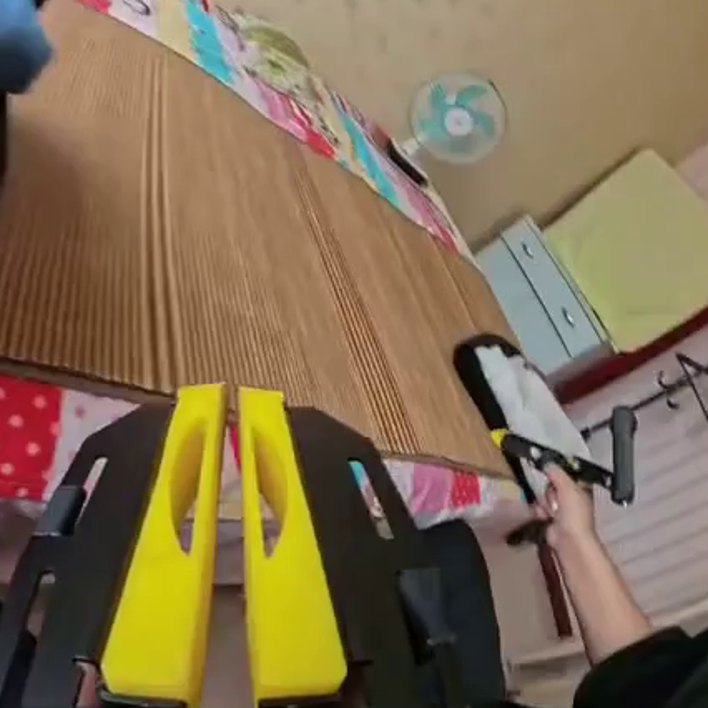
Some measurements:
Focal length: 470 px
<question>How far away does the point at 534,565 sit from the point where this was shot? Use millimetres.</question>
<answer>2569 millimetres.</answer>
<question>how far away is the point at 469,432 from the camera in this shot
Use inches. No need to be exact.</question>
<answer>About 35 inches from the camera.</answer>
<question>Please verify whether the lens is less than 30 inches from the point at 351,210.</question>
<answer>No</answer>
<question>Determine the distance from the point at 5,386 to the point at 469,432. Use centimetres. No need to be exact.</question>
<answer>Somewhere around 79 centimetres.</answer>
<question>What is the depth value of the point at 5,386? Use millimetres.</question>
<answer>That's 265 millimetres.</answer>
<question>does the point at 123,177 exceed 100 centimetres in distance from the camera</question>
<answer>No</answer>
